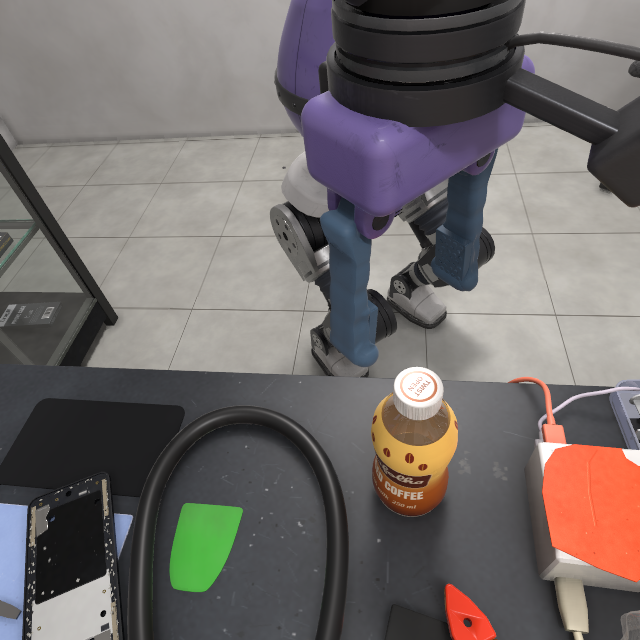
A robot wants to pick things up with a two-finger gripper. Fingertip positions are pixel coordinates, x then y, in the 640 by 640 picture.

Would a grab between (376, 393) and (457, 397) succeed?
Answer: Yes

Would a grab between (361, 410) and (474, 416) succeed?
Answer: Yes

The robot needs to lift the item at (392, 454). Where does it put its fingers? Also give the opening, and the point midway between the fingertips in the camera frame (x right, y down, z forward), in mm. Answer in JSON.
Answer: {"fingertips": [[365, 435], [473, 400]], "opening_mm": 78, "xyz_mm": [66, 65, 311]}

